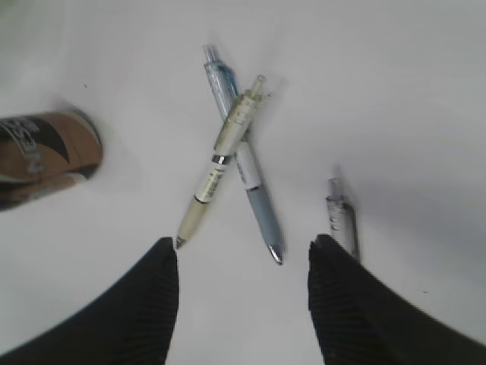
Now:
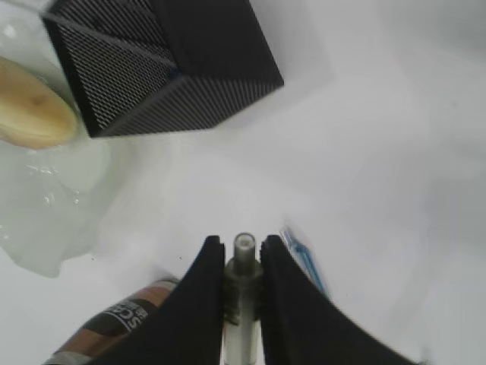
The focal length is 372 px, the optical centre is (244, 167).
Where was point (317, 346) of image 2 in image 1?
on the gripper
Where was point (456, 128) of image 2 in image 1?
out of view
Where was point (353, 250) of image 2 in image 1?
[281, 58]
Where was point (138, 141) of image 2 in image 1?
out of view
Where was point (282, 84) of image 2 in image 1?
out of view
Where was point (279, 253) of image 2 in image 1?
on the gripper
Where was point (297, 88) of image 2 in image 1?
out of view
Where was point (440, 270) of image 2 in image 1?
[370, 73]
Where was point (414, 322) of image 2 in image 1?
[334, 135]
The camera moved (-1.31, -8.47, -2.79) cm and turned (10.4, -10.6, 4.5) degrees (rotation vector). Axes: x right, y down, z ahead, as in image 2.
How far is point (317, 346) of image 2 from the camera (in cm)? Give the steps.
Match in image 1: it moves with the camera, so can't triangulate
Estimated depth: about 6.4 cm
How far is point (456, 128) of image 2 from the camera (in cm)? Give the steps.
Match in image 1: out of view, so can't triangulate
Estimated depth: about 21.4 cm
